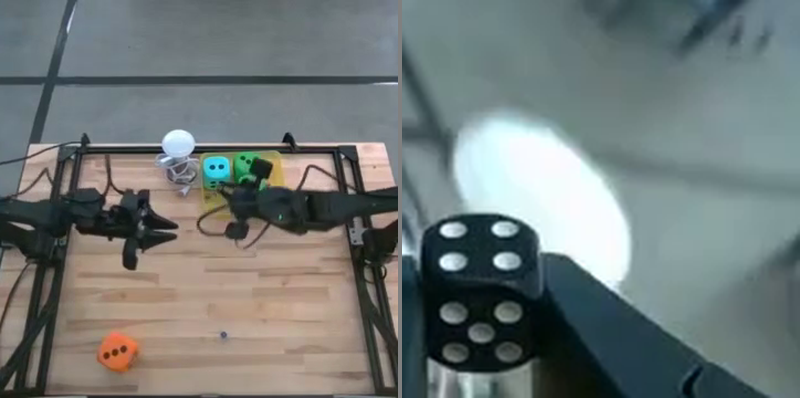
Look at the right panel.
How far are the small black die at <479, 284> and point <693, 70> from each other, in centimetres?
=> about 397cm
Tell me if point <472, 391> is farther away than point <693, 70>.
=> no
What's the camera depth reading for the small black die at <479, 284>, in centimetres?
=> about 10cm
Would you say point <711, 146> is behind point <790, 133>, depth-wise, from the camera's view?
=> no
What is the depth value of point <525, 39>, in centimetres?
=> about 308cm
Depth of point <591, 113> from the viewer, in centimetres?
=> about 302cm
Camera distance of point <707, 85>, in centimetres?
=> about 394cm
